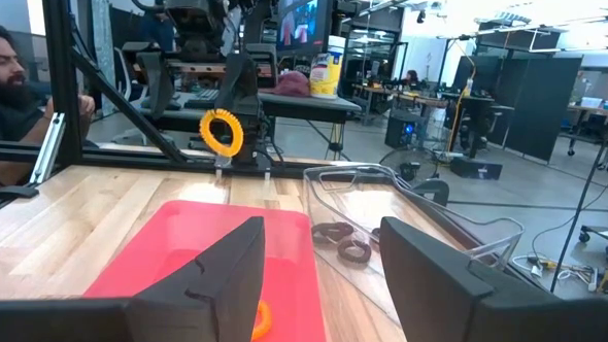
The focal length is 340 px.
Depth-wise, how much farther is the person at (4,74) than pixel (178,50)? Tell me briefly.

Roughly 0.76 metres farther from the camera.

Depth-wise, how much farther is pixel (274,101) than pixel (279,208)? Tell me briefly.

Roughly 0.44 metres farther from the camera.

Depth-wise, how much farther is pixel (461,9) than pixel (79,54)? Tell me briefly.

Roughly 4.41 metres farther from the camera.

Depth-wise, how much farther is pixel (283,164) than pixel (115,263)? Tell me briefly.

Roughly 0.52 metres farther from the camera.

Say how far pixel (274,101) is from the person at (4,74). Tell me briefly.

That's roughly 1.00 metres.

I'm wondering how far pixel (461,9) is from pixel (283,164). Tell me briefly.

I'd say 5.42 metres.

